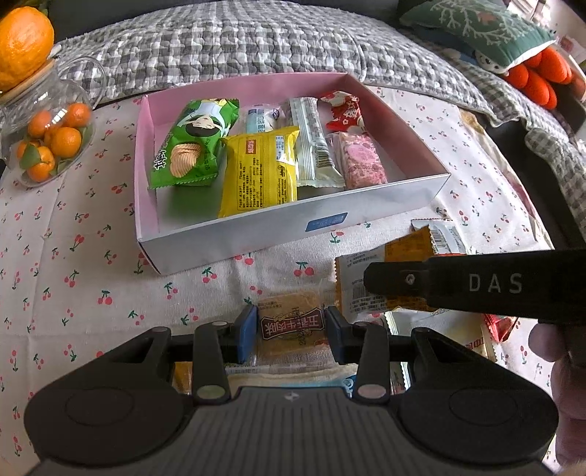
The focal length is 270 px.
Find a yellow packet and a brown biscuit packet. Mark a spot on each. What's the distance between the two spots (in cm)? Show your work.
Yellow packet: pixel (260, 170), depth: about 19.0 cm
Brown biscuit packet: pixel (293, 322), depth: about 14.7 cm
Offset across the image: about 10.0 cm
Depth offset = 19.0 - 14.7 = 4.3 cm
Distance = sqrt(offset across the image^2 + depth offset^2) = sqrt(10.0^2 + 4.3^2) = 10.9 cm
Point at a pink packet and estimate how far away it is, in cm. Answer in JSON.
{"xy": [361, 159], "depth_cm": 22.3}
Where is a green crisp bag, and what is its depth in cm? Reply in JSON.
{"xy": [192, 145], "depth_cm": 19.7}
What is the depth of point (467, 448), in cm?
3.5
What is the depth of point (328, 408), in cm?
5.5
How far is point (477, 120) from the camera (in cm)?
41.2
